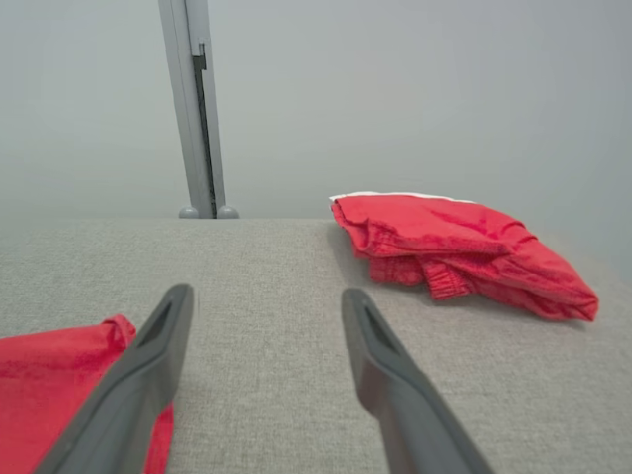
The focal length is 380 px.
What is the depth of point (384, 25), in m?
0.503
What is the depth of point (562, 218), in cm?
63.8
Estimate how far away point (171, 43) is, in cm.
53.9
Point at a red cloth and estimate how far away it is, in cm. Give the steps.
Location: (440, 242)
Edge pixels: (347, 232), (575, 272)
Span in the image = sqrt((575 - 347)**2 + (272 - 232)**2) = 231 px
Actual span ~ 14.6 cm
Depth = focal length * actual span / span in the image = 380 * 14.6 / 231 = 24.0 cm
